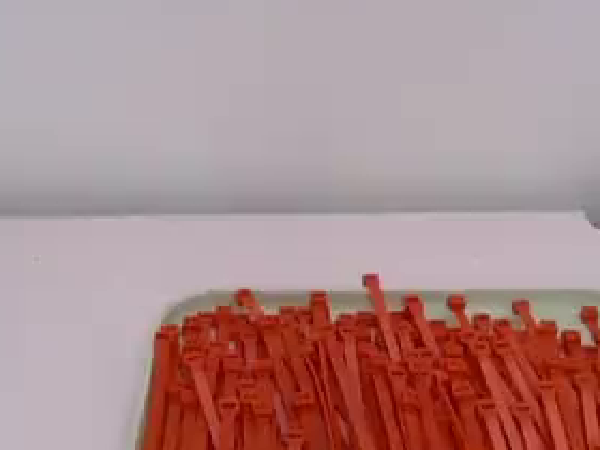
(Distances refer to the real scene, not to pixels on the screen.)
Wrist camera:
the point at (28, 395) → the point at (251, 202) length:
24 cm
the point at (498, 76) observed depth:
56 cm
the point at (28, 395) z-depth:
39 cm
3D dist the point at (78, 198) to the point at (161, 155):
7 cm
